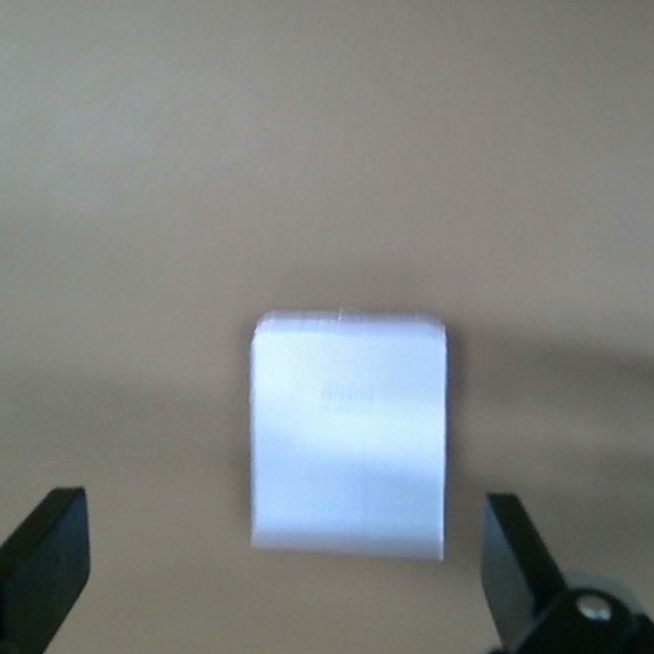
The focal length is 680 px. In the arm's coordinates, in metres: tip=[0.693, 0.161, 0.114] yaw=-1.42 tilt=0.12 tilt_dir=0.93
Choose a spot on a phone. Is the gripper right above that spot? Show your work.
Phone: at (348, 435)
Spot straight below the gripper: (329, 407)
Error right in the picture ≈ 0.007 m
Error up in the picture ≈ -0.011 m
Picture right, in the arm's axes = (cos(yaw), sin(yaw)) = (cos(-1.42), sin(-1.42)) = (0.150, -0.989)
Picture up, in the arm's axes = (-sin(yaw), cos(yaw)) = (0.989, 0.150)
Move = error right * picture right + error up * picture up = 0.007 * (0.150, -0.989) + (-0.011) * (0.989, 0.150) = (-0.010, -0.009) m
Target = tip + move = (0.693, 0.161) + (-0.010, -0.009) = (0.683, 0.152) m
Distance to move = sqrt((-0.010)^2 + (-0.009)^2) = 0.013 m
Lined up (within 0.02 m)? 0.013 < 0.02, so yes
